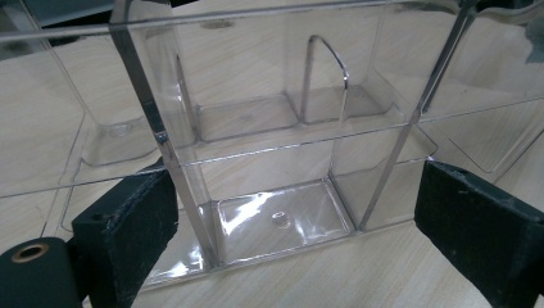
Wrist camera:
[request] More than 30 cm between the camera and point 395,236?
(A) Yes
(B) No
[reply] B
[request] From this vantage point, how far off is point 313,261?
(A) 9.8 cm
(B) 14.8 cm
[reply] B
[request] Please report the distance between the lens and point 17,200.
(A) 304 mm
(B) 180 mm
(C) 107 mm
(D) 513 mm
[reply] B
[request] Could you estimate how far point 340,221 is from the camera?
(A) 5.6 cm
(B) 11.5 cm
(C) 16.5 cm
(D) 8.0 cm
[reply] C
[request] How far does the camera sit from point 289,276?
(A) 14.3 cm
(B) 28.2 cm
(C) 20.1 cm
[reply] A
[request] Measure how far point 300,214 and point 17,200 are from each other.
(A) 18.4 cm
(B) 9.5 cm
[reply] A
